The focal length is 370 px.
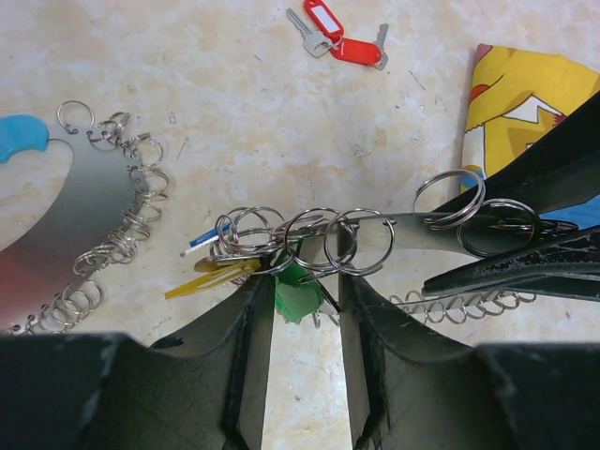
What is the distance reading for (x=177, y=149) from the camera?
27.9 centimetres

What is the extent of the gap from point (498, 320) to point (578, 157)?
0.263 meters

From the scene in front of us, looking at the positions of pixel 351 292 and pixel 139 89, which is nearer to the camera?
pixel 351 292

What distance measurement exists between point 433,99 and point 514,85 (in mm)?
75

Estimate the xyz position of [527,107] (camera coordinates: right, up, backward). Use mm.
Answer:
(210, 111, -341)

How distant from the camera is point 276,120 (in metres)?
0.304

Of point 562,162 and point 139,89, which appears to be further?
point 139,89

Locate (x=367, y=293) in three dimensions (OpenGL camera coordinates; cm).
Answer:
(1.9, -2.1, -11.1)

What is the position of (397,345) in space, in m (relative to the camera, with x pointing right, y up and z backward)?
(0.019, -0.024, -0.073)

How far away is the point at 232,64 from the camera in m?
0.305

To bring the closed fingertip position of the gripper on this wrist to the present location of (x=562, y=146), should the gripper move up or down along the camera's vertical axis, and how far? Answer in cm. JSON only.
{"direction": "up", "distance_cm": 4.0}

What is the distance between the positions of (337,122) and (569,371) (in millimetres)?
304

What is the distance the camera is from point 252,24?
318 mm

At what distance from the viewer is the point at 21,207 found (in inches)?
9.64

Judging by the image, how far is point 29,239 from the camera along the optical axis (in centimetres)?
24.1

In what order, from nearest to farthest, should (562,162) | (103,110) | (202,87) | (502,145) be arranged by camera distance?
(562,162) < (103,110) < (202,87) < (502,145)

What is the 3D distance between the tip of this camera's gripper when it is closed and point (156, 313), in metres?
0.152

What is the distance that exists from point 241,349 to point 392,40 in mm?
361

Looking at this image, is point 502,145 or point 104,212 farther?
point 502,145

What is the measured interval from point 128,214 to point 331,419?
0.207 m

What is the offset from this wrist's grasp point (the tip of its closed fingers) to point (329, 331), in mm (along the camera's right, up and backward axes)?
(18, -61, -129)

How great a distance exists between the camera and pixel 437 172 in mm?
332

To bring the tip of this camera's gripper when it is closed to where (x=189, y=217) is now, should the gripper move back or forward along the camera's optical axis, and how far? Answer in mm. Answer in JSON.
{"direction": "forward", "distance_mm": 122}

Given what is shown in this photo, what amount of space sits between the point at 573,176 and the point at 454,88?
0.297 metres

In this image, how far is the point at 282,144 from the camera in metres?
0.301

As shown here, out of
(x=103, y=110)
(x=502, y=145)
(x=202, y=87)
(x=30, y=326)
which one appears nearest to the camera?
(x=30, y=326)

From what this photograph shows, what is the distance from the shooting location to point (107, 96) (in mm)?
275
